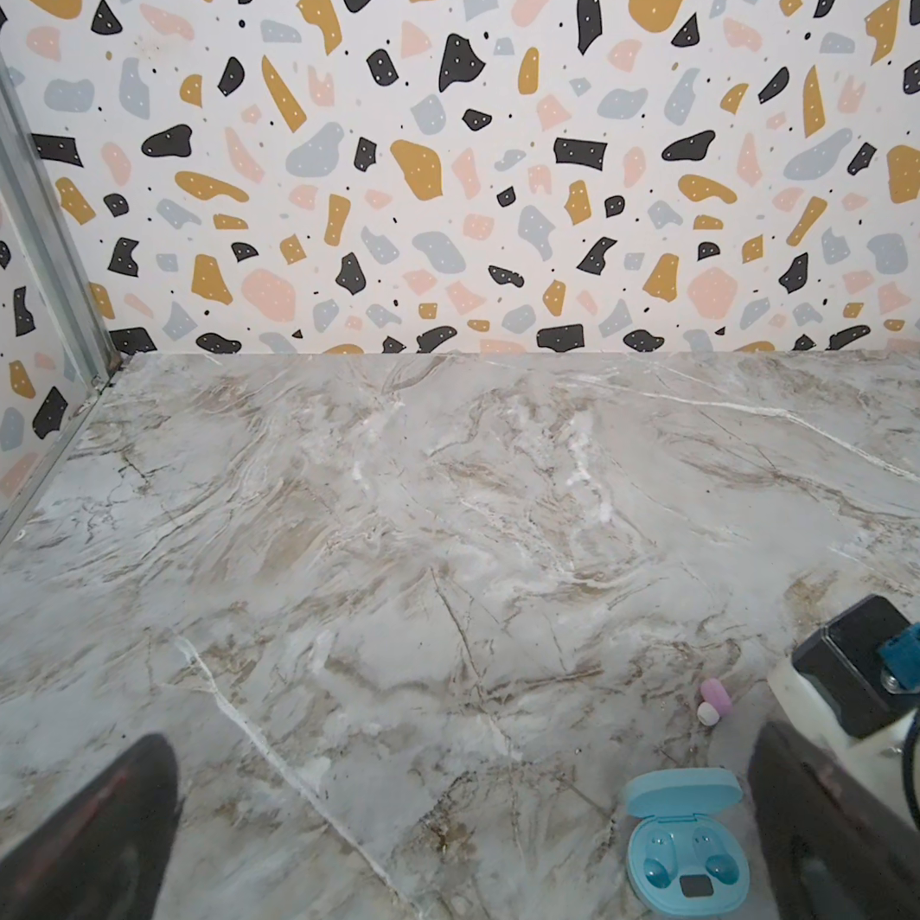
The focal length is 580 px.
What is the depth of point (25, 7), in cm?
47.3
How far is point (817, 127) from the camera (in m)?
0.565
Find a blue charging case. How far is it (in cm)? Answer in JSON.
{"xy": [688, 868], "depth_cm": 28.9}
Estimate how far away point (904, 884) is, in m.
0.062
